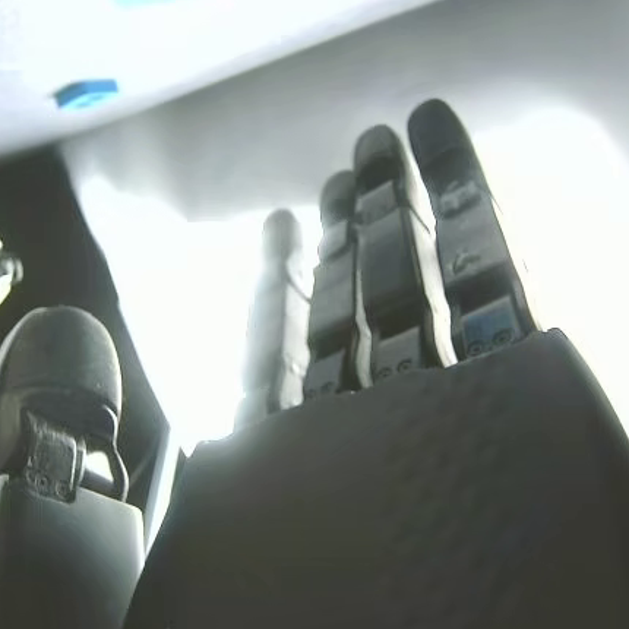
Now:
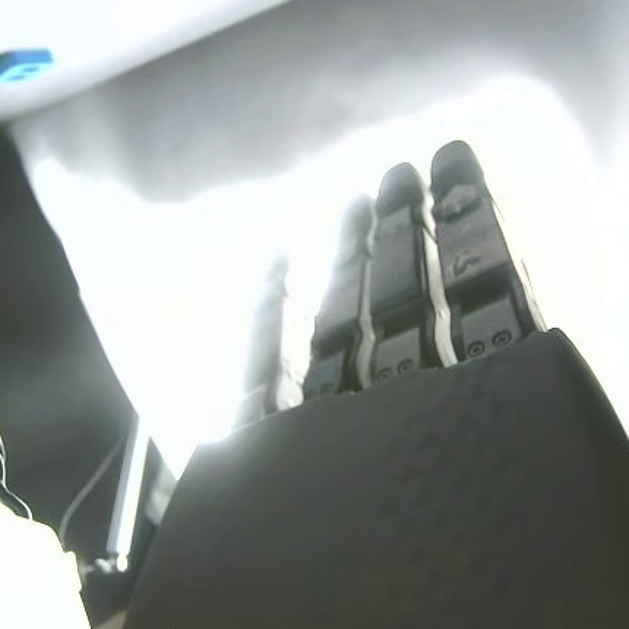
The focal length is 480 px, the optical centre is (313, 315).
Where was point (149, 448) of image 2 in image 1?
[179, 457]
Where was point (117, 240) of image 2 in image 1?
[159, 255]
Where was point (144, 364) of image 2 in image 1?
[178, 376]
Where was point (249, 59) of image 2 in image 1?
[295, 86]
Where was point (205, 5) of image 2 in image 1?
[261, 39]
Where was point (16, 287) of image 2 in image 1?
[59, 297]
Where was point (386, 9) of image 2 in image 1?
[432, 41]
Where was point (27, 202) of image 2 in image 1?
[73, 217]
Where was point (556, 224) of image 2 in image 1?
[597, 251]
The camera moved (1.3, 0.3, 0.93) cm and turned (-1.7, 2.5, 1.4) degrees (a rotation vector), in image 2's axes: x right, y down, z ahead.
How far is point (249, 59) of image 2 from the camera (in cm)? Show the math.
Match in image 1: (295, 86)
Lens distortion: small
Without the rotation = (295, 86) rotated by (1.7, -2.5, -1.4) degrees = (268, 68)
Disparity in x = 268 - 249 = 19 px
Pixels from centre = 268 - 313 = -45 px
Depth = (focal length × move right - pixels from centre × move ahead) / disparity = (480 × 1.3 - (-45) × 0.93) / 19 = (624 - (-41.85)) / 19 = 665.85 / 19 = 35.0 cm
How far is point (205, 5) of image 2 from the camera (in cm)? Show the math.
Match in image 1: (261, 39)
Lens distortion: small
Without the rotation = (261, 39) rotated by (1.7, -2.5, -1.4) degrees = (231, 20)
Disparity in x = 231 - 205 = 26 px
Pixels from centre = 231 - 313 = -82 px
Depth = (focal length × move right - pixels from centre × move ahead) / disparity = (480 × 1.3 - (-82) × 0.93) / 26 = (624 - (-76.26)) / 26 = 700.26 / 26 = 26.9 cm
